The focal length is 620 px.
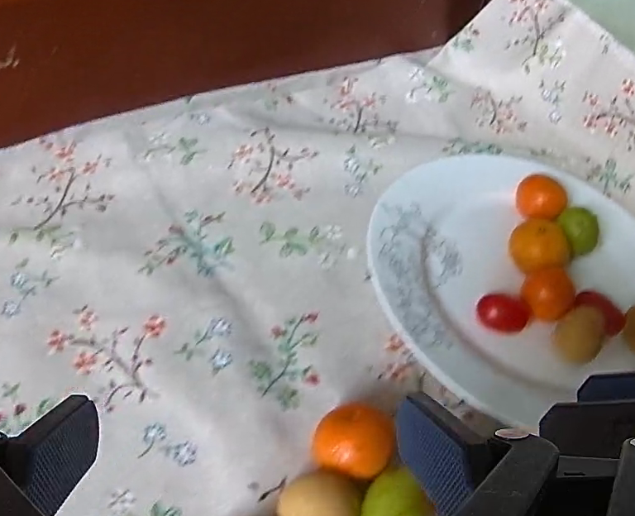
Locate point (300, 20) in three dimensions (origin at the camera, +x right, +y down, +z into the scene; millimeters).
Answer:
(-9, -156, 386)

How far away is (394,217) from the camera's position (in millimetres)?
335

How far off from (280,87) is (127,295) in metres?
0.20

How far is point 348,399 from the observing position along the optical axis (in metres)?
0.27

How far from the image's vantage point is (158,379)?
10.10 inches

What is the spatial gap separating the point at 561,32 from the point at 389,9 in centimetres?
14.0

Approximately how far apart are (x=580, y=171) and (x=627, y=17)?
122 mm

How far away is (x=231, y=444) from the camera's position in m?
0.24

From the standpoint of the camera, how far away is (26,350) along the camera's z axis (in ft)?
0.84

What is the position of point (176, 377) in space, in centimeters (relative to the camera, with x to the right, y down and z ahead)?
(-6.0, 5.2, 25.9)

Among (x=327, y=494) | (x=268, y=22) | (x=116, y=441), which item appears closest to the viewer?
(x=327, y=494)

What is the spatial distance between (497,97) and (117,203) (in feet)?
1.00

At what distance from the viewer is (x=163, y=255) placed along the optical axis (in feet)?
1.00

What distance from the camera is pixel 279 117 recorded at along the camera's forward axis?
0.40 meters

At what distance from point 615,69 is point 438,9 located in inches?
5.66

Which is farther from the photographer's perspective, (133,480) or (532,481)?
(133,480)

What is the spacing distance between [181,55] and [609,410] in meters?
0.30

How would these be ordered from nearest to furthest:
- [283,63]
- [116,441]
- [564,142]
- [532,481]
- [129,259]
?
1. [532,481]
2. [116,441]
3. [129,259]
4. [283,63]
5. [564,142]

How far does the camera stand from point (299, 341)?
0.29m

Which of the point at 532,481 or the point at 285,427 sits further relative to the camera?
the point at 285,427

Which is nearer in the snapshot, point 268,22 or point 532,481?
point 532,481

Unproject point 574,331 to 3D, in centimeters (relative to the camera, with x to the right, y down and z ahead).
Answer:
(12.8, 3.6, 28.6)

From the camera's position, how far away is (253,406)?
0.838 ft
